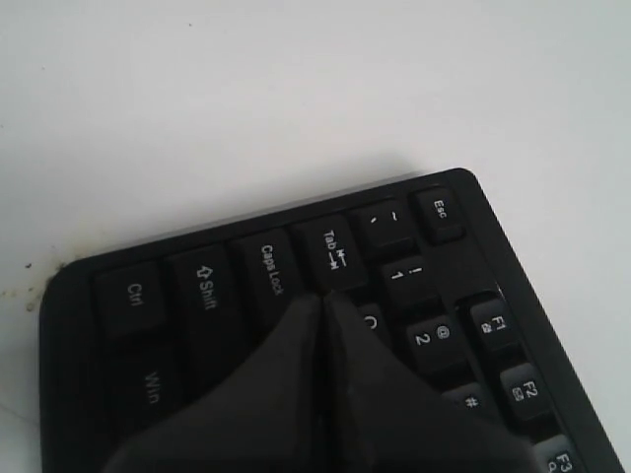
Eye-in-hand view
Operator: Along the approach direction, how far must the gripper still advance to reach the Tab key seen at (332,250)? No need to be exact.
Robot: 3 centimetres
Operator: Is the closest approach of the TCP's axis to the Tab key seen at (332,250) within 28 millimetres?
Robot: yes
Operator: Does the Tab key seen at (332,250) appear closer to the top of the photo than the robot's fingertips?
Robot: yes
